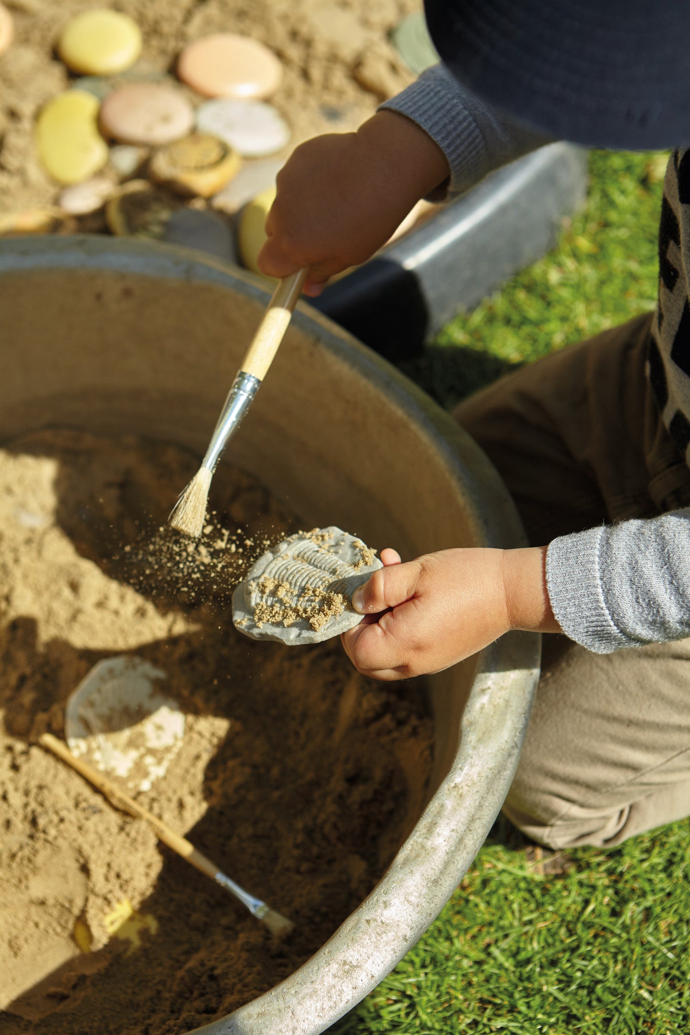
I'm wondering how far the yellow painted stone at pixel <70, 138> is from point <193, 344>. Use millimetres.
roughly 338 mm
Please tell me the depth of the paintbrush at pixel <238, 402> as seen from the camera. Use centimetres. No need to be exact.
roughly 58 cm
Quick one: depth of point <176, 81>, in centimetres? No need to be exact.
roughly 100 cm
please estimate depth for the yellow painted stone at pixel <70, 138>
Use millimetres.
roughly 955 mm
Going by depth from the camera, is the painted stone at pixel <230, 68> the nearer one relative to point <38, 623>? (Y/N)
N
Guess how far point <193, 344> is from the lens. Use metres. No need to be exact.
roughly 0.70 m
